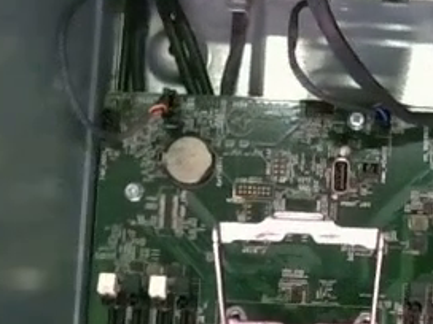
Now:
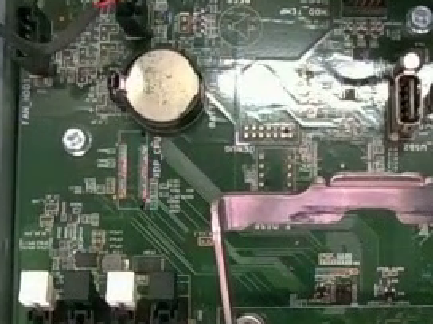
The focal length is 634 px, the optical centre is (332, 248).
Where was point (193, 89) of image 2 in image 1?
[208, 163]
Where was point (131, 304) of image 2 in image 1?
[163, 296]
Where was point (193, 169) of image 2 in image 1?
[205, 212]
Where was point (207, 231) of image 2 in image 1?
[211, 251]
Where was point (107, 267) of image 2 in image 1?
[149, 272]
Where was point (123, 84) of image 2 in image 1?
[164, 158]
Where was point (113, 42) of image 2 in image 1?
[159, 129]
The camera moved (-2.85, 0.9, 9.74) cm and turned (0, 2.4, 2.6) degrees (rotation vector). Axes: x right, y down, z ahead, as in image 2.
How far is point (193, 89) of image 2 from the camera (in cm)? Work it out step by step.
Match in image 1: (208, 163)
Lens distortion: small
Without the rotation = (208, 163) rotated by (0, -2.4, -2.6) degrees = (176, 169)
Shift in y = 169 - 89 = 80 px
Pixels from centre = 169 - 248 = -79 px
Depth = (focal length * move down - pixels from centre * move ahead) / shift = (634 * 0.9 - (-79) * 9.74) / 80 = (570.6 - (-769.46)) / 80 = 1340.06 / 80 = 16.8 cm
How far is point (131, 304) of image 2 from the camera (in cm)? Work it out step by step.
Match in image 1: (163, 296)
Lens distortion: small
Without the rotation = (163, 296) rotated by (0, -2.4, -2.6) degrees = (137, 305)
Shift in x = 137 - 131 = 6 px, too small to triangulate
Estimated depth ~ 15.3 cm
